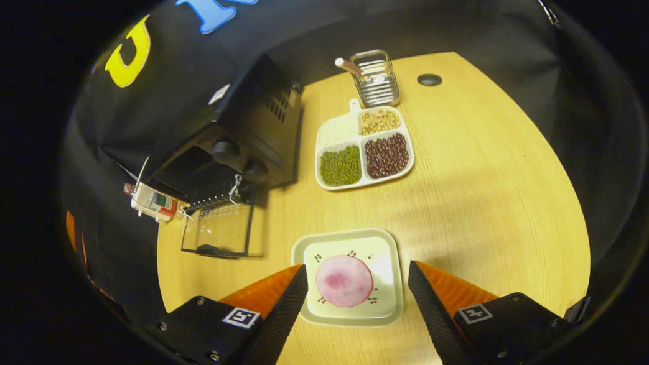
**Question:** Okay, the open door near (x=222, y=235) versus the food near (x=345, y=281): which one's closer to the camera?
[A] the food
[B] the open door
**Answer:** [A]

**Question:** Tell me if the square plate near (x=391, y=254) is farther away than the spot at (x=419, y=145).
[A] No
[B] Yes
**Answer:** [A]

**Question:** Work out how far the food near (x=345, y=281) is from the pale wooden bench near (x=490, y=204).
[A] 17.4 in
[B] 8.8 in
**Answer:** [B]

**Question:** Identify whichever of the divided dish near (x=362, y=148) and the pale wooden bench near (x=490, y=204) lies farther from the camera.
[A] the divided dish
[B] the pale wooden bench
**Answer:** [A]

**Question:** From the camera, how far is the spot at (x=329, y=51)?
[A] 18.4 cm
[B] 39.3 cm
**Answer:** [B]

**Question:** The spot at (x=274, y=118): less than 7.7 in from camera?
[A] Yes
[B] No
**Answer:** [B]

